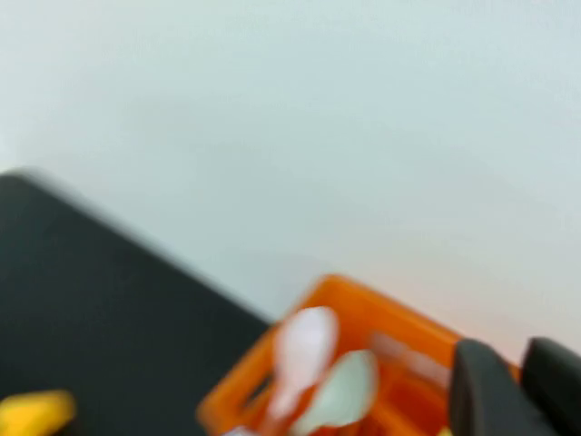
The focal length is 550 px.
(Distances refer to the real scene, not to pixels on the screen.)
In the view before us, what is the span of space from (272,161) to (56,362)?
243 millimetres

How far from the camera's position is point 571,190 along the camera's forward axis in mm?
304

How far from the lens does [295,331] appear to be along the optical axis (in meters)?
0.33

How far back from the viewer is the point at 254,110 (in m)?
0.41

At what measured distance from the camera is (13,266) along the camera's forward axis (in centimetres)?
53.1

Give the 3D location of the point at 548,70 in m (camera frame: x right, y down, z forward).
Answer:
(0.133, -0.082, 0.284)

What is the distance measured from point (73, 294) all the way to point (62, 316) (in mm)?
26

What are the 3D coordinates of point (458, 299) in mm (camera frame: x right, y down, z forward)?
(118, 48, 384)

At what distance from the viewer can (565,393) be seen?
0.10 m

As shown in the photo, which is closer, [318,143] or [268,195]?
[318,143]

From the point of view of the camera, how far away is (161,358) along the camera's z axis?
468mm

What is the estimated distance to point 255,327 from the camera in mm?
502

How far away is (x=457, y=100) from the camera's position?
31.8 cm

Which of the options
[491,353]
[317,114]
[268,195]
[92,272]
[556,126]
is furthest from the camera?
[92,272]

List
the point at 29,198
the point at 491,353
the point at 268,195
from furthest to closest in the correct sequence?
the point at 29,198 → the point at 268,195 → the point at 491,353

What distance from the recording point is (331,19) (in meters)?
0.34

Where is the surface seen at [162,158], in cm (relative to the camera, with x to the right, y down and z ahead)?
(-11.4, -6.5, 49.8)

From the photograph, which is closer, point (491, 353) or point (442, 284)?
point (491, 353)

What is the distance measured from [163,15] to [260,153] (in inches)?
4.74

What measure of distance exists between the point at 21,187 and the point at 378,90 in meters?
0.46

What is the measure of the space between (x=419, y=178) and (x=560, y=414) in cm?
26.5

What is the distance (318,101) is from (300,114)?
1.9 cm

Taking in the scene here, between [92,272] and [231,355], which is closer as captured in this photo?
[231,355]
